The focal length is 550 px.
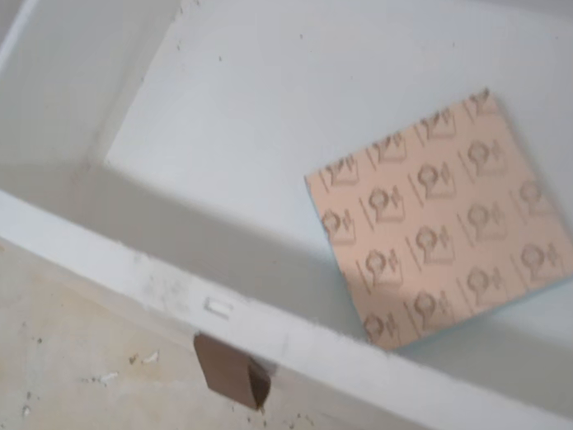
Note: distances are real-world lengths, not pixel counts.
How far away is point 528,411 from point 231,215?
148 mm

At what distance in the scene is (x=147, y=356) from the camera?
0.237 meters

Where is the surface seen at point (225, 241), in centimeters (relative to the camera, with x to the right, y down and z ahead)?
(-2.7, 1.2, 24.3)

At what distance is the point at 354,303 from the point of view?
216mm

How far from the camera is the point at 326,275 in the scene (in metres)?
0.228

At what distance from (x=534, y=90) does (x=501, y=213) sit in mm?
53

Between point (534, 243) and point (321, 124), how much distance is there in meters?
0.099

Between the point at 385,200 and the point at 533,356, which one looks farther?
the point at 385,200

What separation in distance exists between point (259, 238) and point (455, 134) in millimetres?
87

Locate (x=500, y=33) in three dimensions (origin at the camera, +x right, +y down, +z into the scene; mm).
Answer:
(88, -67, 254)

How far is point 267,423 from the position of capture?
0.214 metres

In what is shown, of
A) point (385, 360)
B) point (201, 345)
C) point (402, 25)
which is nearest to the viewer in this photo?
point (385, 360)

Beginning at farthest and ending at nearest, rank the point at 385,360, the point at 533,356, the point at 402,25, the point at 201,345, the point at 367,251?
the point at 402,25 → the point at 367,251 → the point at 533,356 → the point at 201,345 → the point at 385,360

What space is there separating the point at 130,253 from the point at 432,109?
0.463 ft

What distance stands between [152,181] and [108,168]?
25mm

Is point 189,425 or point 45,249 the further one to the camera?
point 189,425

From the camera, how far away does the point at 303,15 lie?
11.02 inches

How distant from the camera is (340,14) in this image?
27.5 centimetres

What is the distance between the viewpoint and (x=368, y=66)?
26.1 centimetres

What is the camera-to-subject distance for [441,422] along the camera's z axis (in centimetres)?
13.4

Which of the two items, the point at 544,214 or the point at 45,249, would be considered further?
the point at 544,214

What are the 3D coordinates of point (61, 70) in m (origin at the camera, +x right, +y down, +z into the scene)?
(-0.092, -0.052, 0.239)

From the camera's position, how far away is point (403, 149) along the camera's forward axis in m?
0.234
